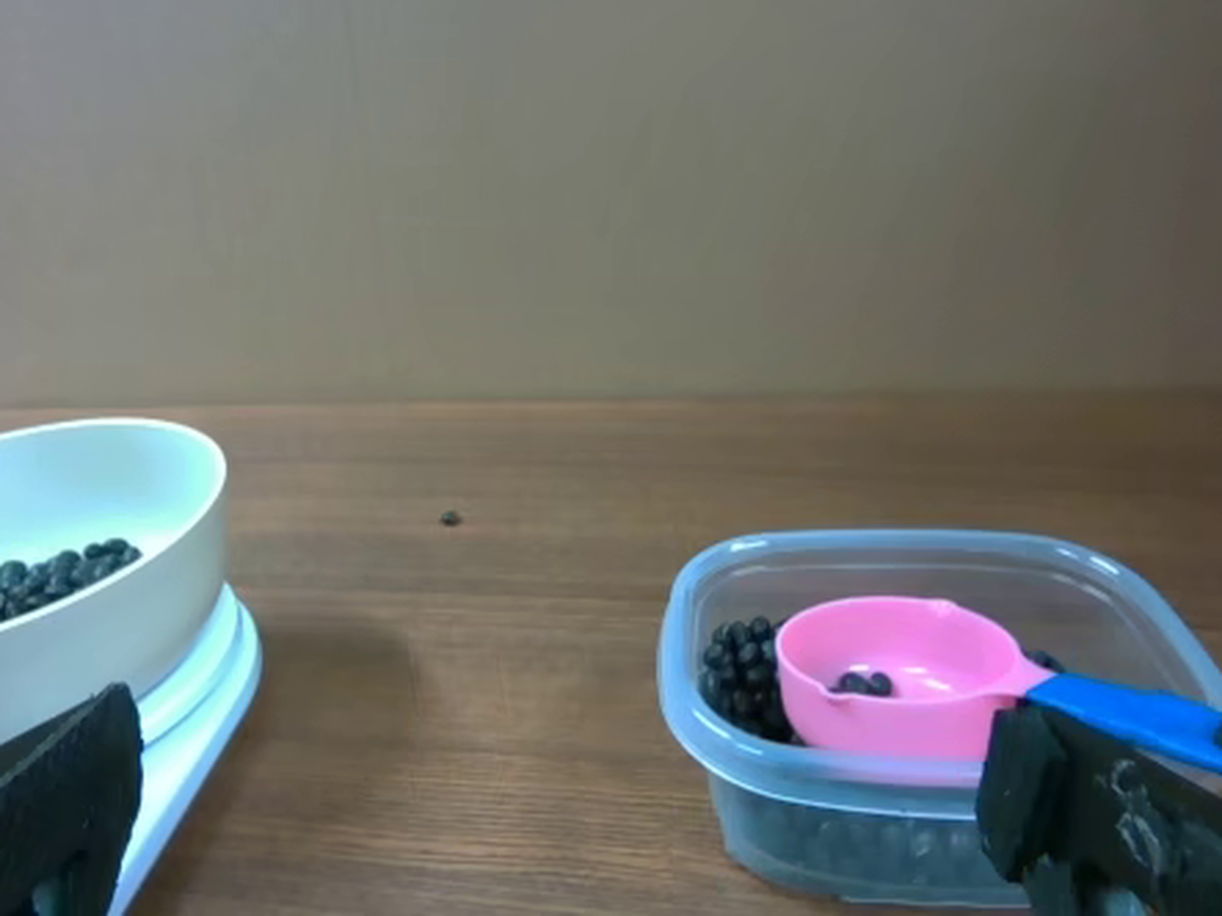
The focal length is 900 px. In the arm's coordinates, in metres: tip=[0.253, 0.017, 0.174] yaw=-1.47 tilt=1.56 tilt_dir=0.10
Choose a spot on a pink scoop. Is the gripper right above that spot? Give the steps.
Pink scoop: pixel (955, 666)
Going straight down, the gripper lands: below the picture
Offset right in the picture ~ 0.116 m
Offset up in the picture ~ 0.164 m
Picture right, in the arm's axes = (cos(yaw), sin(yaw)) = (cos(-1.47), sin(-1.47)) = (0.101, -0.995)
Picture up, in the arm's axes = (-sin(yaw), cos(yaw)) = (0.995, 0.101)
Move = offset right * picture right + offset up * picture up = 0.116 * (0.101, -0.995) + 0.164 * (0.995, 0.101) = (0.175, -0.099) m
Target = tip + move = (0.253, 0.017) + (0.175, -0.099) = (0.428, -0.082) m
Distance to move = sqrt(0.175**2 + (-0.099)**2) = 0.201 m
Lined up (within 0.02 m)? 0.201 >= 0.02, so no
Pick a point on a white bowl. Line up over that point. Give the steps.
White bowl: pixel (23, 492)
Going straight down, the gripper lands: below the picture
Offset right in the picture ~ -0.260 m
Offset up in the picture ~ 0.274 m
Picture right, in the arm's axes = (cos(yaw), sin(yaw)) = (cos(-1.47), sin(-1.47)) = (0.101, -0.995)
Picture up, in the arm's axes = (-sin(yaw), cos(yaw)) = (0.995, 0.101)
Move = offset right * picture right + offset up * picture up = -0.260 * (0.101, -0.995) + 0.274 * (0.995, 0.101) = (0.246, 0.286) m
Target = tip + move = (0.253, 0.017) + (0.246, 0.286) = (0.499, 0.303) m
Distance to move = sqrt(0.246**2 + 0.286**2) = 0.377 m
Already lined up (within 0.02 m)? 0.377 >= 0.02, so no
